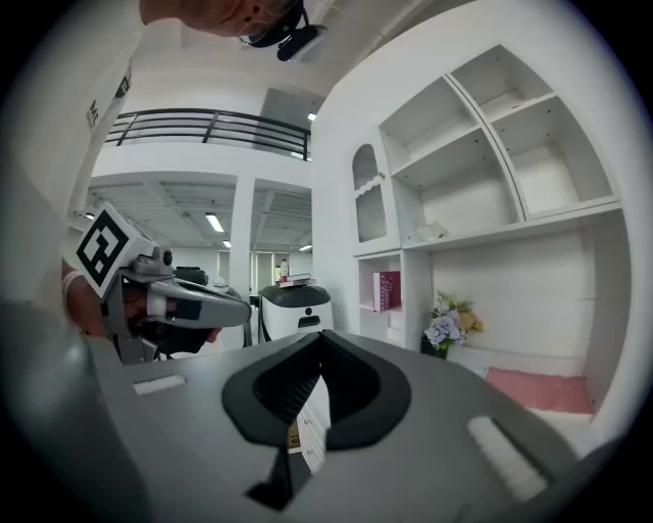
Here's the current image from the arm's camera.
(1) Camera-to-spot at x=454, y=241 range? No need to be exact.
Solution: ~40 cm
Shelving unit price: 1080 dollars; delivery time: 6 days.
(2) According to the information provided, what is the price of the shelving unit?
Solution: 1080 dollars
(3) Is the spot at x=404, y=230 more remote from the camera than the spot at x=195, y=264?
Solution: nope
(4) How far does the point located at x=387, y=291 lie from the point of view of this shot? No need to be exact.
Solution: ~61 cm
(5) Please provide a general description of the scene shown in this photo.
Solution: The photo shows a bright indoor space with a white shelving unit on the right, holding a flower arrangement and a magenta book-like item. On the left, a hand holds a grey device bearing a black-and-white square marker, and a white and black container stands near the centre. An upper level with a dark railing is visible in the background.
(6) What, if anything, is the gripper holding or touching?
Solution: Unclear; a pale, striped item is visible between its jaws.
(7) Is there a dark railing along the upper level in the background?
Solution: Yes, a dark railing runs along the upper level.
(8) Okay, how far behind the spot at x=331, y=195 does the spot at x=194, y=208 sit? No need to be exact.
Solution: ~83 cm
